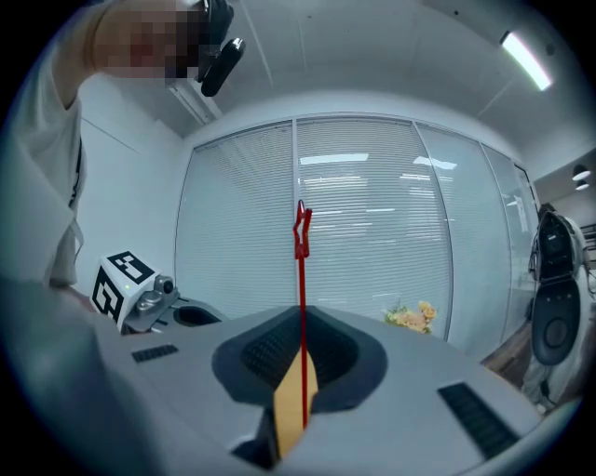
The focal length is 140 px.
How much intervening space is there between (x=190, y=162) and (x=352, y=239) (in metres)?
1.632

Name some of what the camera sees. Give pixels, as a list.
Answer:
- star stick (301, 279)

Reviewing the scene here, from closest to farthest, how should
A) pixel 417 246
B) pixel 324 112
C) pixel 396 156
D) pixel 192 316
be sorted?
pixel 192 316, pixel 417 246, pixel 396 156, pixel 324 112

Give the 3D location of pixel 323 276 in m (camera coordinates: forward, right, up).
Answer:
(0.802, 0.139, -0.237)

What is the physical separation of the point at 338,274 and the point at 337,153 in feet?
2.710

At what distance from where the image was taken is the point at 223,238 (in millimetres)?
920

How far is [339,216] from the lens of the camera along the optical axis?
0.840 meters

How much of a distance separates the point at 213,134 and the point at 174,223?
3.145ft

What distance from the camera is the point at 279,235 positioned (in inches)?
34.13

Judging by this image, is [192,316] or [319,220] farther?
[319,220]

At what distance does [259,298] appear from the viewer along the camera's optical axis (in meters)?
0.829

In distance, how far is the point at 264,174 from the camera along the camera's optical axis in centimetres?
94.8

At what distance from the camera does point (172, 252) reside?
963 millimetres

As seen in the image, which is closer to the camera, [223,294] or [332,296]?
[332,296]

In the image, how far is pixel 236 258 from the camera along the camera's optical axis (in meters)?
0.885

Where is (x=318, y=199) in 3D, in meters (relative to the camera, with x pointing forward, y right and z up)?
(0.871, 0.121, 0.236)

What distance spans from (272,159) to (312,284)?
920 mm

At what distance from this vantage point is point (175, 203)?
1036 millimetres
